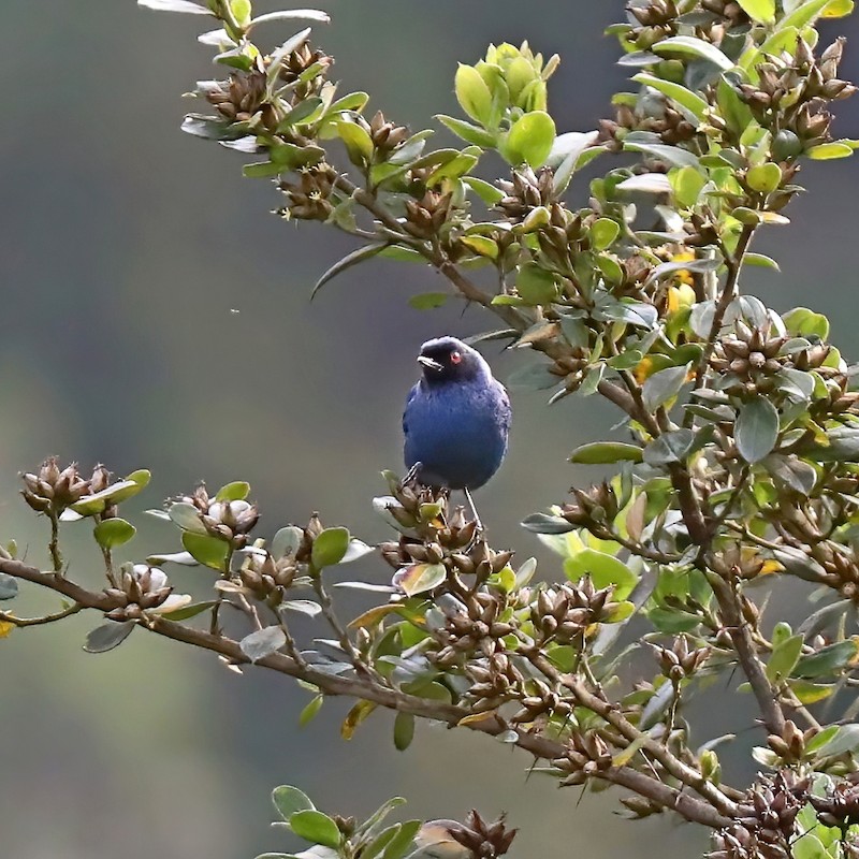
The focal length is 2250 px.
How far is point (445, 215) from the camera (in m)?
1.229
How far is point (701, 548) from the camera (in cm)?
122.3
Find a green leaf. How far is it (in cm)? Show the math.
Location: (692, 51)
Edges: (655, 43), (732, 63)
Size in pixels = √((732 − 655)² + (63 − 43)²) = 80 px
Real size ≈ 4.2 cm
Depth = focal length × real size ÷ size in pixels = 2250 × 4.2 ÷ 80 = 118.1 cm
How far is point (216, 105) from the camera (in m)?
1.201
